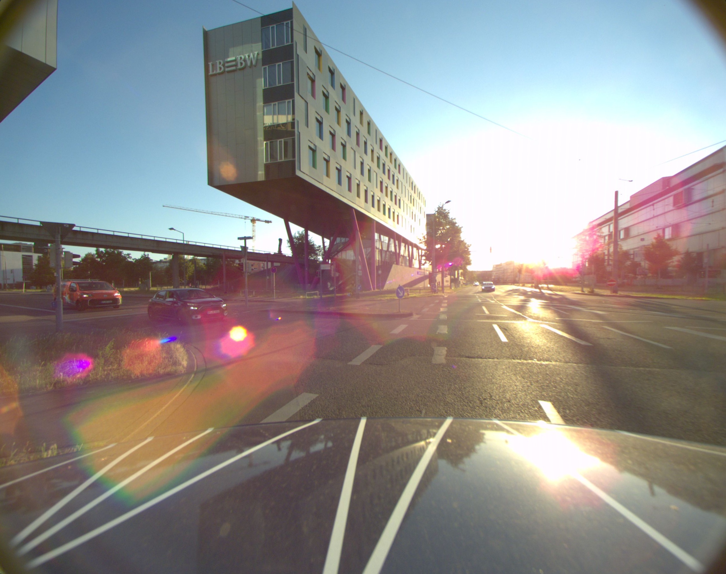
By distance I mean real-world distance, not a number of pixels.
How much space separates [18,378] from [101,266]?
53702 millimetres

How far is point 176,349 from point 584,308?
666 inches

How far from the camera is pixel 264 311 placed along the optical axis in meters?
14.9

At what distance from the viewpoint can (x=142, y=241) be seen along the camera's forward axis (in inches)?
1227

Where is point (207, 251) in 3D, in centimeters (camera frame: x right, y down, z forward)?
(-2372, -579, 3846)

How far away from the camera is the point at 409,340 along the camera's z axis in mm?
7269

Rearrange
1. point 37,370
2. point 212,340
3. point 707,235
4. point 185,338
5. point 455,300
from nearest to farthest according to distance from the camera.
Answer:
point 37,370 < point 212,340 < point 185,338 < point 455,300 < point 707,235

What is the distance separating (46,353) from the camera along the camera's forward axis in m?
6.41

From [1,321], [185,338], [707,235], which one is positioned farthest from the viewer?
[707,235]

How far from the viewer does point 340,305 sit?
61.7ft

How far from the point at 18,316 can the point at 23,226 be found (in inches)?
698

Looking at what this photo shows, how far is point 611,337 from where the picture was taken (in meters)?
6.94

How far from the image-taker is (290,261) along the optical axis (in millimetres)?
55583

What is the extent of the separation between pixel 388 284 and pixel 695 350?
43398 mm

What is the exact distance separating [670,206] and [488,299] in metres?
77.6

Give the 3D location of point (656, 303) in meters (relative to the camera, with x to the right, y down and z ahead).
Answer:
(16.21, 0.78, 14.13)

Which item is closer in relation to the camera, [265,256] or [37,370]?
[37,370]

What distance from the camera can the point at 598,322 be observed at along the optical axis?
9.00m

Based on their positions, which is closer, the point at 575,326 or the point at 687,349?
the point at 687,349

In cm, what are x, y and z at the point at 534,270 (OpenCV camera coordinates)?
(3584, -414, 5381)

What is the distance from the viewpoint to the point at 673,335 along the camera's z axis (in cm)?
688

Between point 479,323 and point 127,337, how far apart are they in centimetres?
1211

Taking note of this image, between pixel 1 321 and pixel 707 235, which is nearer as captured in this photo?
pixel 1 321
